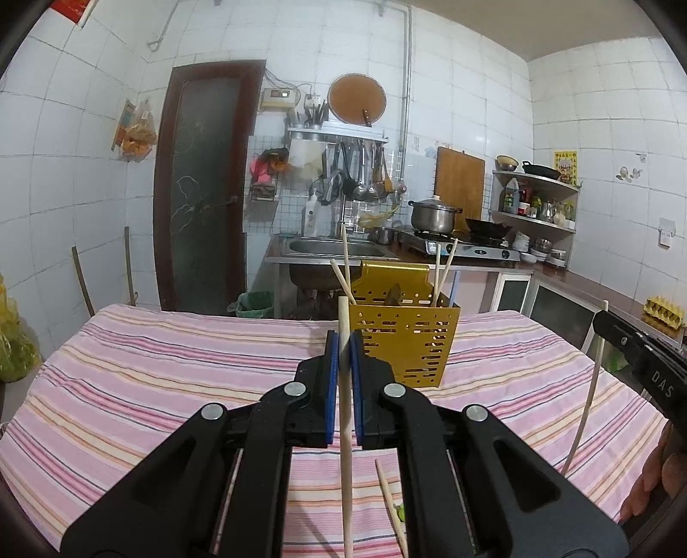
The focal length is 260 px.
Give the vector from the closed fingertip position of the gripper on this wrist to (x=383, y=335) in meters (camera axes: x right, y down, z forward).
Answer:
(0.050, 0.042, 0.194)

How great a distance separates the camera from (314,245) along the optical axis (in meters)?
1.334

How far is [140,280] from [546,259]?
2.982 metres

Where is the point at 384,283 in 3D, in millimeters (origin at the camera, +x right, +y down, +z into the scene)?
(60, 15, 387)

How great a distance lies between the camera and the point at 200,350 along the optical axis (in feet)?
1.213

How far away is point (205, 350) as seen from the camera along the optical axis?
0.374m

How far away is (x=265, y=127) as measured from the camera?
4.427 ft

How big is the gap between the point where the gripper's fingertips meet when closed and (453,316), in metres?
0.246

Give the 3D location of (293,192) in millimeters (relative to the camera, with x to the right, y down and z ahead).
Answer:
(-296, -478, 1497)

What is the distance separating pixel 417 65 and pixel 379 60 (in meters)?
0.285

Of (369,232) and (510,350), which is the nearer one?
(510,350)

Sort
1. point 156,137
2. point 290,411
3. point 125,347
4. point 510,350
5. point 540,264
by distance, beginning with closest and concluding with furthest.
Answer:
point 290,411 → point 125,347 → point 510,350 → point 156,137 → point 540,264

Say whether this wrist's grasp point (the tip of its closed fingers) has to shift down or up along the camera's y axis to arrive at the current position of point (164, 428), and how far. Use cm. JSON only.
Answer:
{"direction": "down", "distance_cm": 13.9}

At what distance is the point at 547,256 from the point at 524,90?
1570 mm

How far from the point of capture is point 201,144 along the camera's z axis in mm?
1312

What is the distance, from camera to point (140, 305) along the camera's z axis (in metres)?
1.479

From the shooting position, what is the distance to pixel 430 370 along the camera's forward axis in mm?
349

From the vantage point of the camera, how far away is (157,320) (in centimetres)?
41.5

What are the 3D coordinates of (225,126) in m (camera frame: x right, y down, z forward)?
(-0.710, -0.888, 1.310)

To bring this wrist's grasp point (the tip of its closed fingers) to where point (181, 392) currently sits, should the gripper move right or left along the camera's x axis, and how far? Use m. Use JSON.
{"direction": "left", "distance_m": 0.208}

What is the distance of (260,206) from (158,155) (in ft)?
2.633

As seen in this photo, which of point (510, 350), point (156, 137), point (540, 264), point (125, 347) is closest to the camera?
point (125, 347)

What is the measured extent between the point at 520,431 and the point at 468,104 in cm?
208.6

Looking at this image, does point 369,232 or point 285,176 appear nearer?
point 285,176

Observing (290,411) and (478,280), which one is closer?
(290,411)

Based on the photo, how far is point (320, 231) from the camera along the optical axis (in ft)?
5.132

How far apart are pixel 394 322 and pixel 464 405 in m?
0.160
